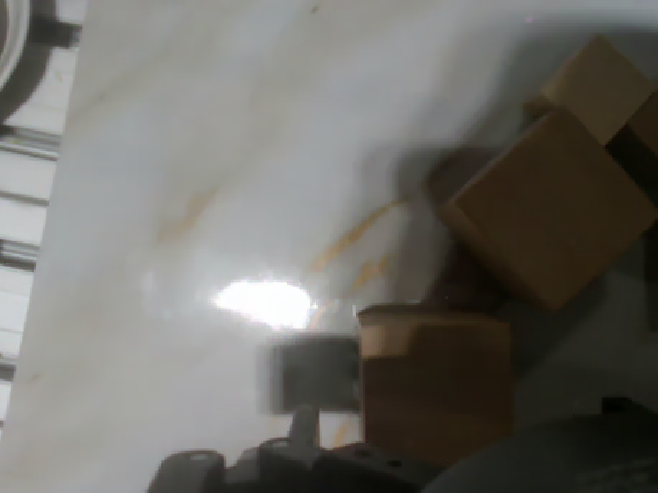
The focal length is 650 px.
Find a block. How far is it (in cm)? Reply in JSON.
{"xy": [552, 210], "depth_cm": 21.5}
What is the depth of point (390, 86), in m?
0.262
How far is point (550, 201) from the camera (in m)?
0.215
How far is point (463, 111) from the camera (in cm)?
26.3
